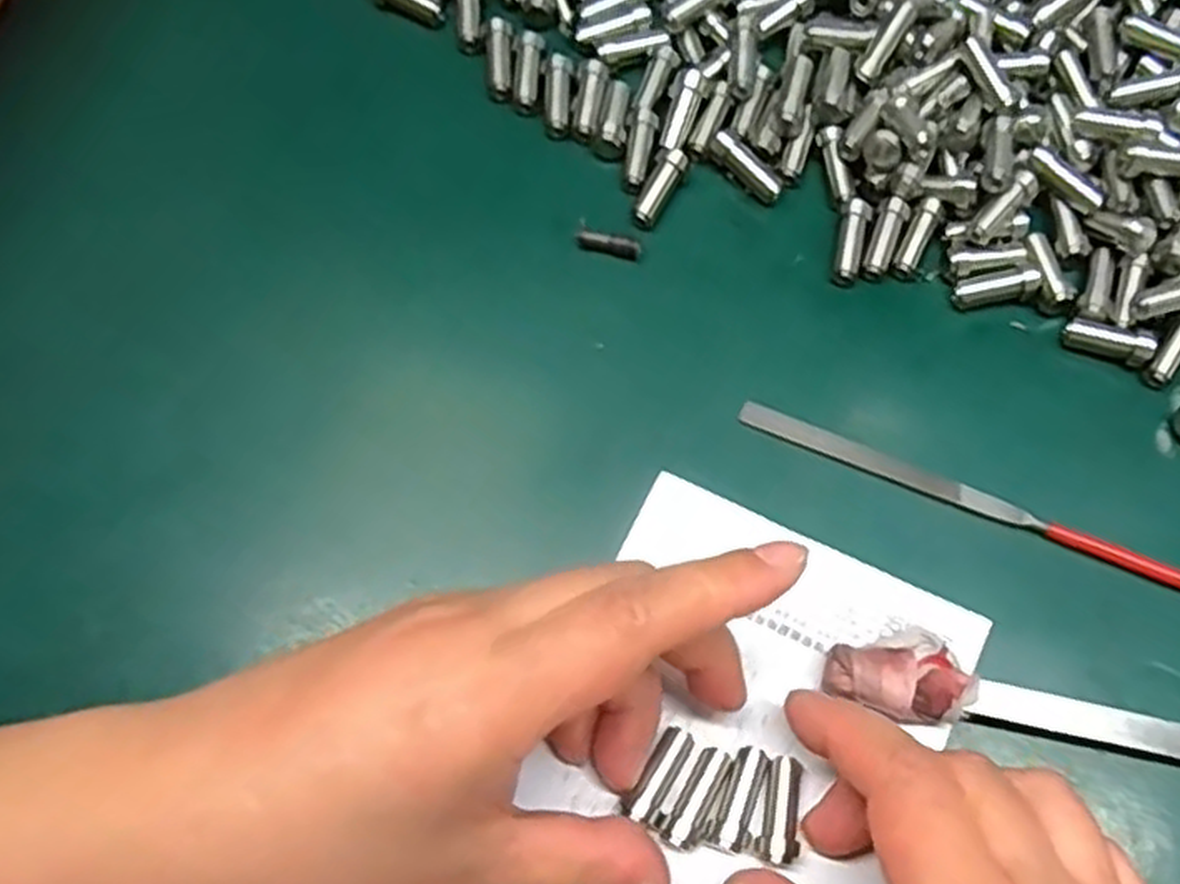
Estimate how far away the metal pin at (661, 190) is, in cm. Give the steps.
Edge pixels: (682, 150), (638, 227)
Physical size ≈ 2.9 cm
Apparent size = √((682 - 638)² + (227 - 150)²) = 89 px
Focal length ≈ 950 px
Distance from the camera = focal length · physical size / apparent size = 950 · 2.9 / 89 = 31.0 cm
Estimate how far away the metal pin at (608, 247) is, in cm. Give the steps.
Edge pixels: (575, 238), (641, 252)
Physical size ≈ 2.1 cm
Apparent size = √((641 - 575)² + (252 - 238)²) = 67 px
Distance from the camera = focal length · physical size / apparent size = 950 · 2.1 / 67 = 29.8 cm
